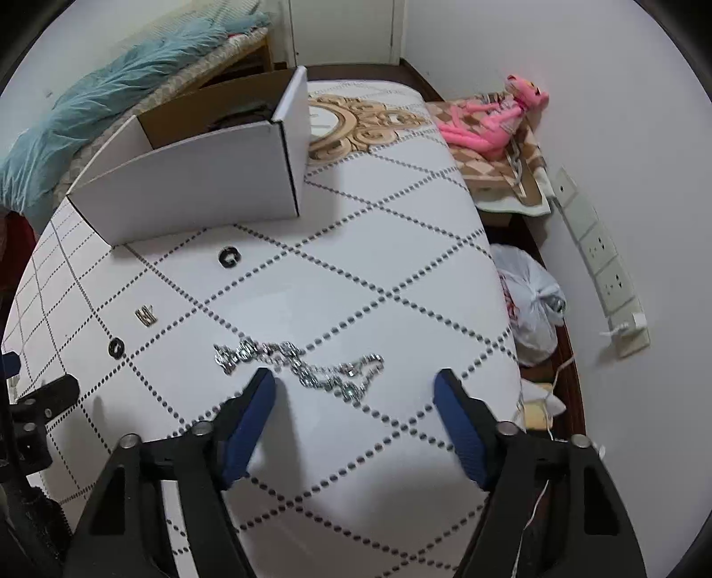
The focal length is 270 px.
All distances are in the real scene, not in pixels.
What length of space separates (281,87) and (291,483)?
0.882ft

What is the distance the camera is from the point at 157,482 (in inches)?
2.30

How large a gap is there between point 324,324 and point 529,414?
49.5 cm

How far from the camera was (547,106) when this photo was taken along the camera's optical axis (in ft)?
1.37

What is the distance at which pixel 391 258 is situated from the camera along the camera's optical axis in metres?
0.15

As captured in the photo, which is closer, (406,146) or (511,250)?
(406,146)

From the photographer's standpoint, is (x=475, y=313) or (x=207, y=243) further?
(x=207, y=243)

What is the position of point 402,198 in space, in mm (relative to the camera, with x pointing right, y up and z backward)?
(33, 71, -175)

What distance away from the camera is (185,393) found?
0.378 feet

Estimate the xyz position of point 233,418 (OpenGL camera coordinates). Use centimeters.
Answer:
(-3.9, -3.8, -7.8)

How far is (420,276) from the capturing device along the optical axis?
0.15 metres

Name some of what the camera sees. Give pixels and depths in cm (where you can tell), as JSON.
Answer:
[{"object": "sparkling silver link chain", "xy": [298, 362]}, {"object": "pink plush toy", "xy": [493, 119], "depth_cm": 45.1}]

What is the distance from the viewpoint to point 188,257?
0.504 ft

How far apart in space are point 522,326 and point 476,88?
0.92 meters

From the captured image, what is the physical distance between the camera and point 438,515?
9.1 cm

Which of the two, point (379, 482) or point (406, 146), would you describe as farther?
point (406, 146)

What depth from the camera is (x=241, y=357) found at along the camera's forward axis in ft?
0.41

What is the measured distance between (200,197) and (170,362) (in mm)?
98
